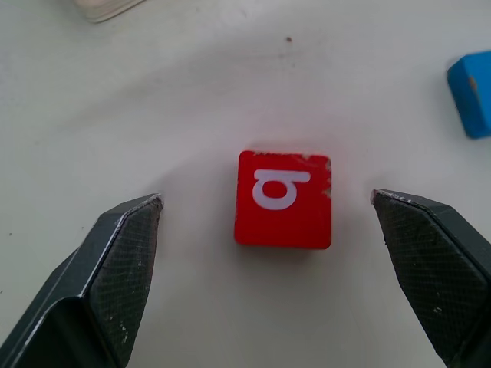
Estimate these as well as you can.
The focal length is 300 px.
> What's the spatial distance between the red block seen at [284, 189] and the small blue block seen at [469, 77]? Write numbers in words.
Eight centimetres.
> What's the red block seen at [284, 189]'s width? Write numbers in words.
Three centimetres.
